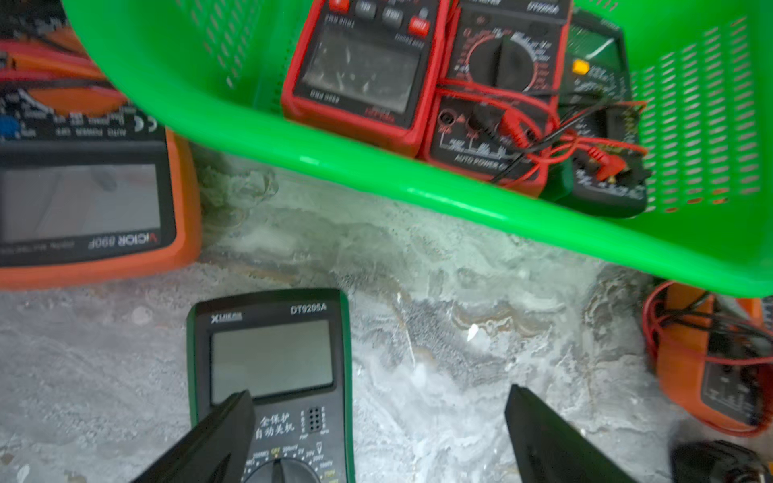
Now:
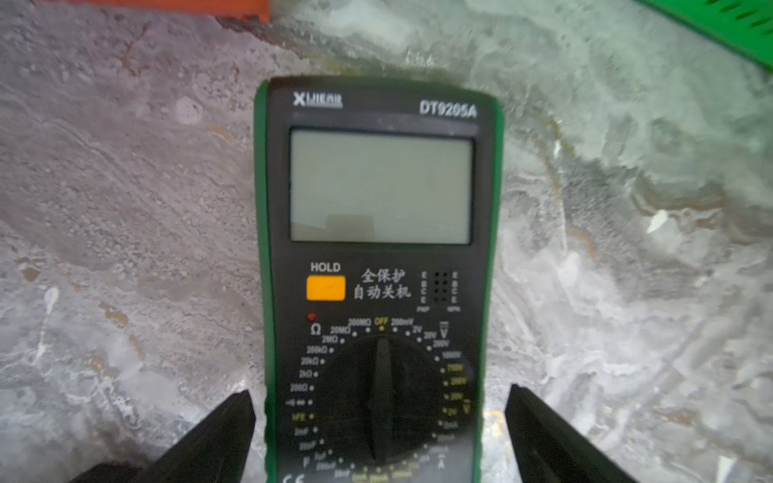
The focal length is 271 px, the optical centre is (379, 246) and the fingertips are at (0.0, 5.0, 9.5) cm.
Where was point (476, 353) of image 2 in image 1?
[344, 459]
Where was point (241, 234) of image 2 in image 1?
[180, 395]
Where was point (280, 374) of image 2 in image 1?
out of view
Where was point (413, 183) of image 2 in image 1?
[291, 353]
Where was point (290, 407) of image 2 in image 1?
out of view
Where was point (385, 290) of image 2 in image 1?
[277, 428]
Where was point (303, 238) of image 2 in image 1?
[220, 402]
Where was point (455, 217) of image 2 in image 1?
[322, 367]
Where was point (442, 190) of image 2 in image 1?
[311, 354]
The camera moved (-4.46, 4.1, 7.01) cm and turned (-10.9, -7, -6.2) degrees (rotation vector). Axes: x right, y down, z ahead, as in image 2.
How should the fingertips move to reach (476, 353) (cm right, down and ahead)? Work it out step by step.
Match in image 1: (344, 459)
Lens distortion: small
Corrected for the turn = (344, 459) rotated by (10.9, 7, 6.2) degrees = (362, 381)
Shift in x = 362 - 476 = -114 px
Pixels from centre = 362 - 379 = -17 px
Depth = (focal length * move right - pixels from centre * move ahead) / shift = (271 * (-4.46) - (-17) * 7.01) / (-114) = (-1208.66 - (-119.17)) / (-114) = -1089.49 / (-114) = 9.6 cm
Right of the camera ≈ 3.4 cm
Down from the camera ≈ 3.5 cm
Offset = (right, down, depth) - fingertips = (3.4, 3.5, 9.6) - (0.0, 5.0, 9.5) = (3.4, -1.5, 0.1) cm
Between the fingers? maybe
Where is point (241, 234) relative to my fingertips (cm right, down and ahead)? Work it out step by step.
Match in image 1: (180, 395)
Lens distortion: small, but non-square pixels can throw off triangulation
Depth by eye ≈ 11.0 cm
Right of the camera = (x - centre x) * depth / focal length = (241 - 379) * 11.0 / 271 = -5.6 cm
Down from the camera = (y - centre y) * depth / focal length = (234 - 246) * 11.0 / 271 = -0.5 cm
Offset = (right, down, depth) - fingertips = (-5.6, -0.5, 11.0) - (0.0, 5.0, 9.5) = (-5.6, -5.5, 1.5) cm
Between the fingers? no
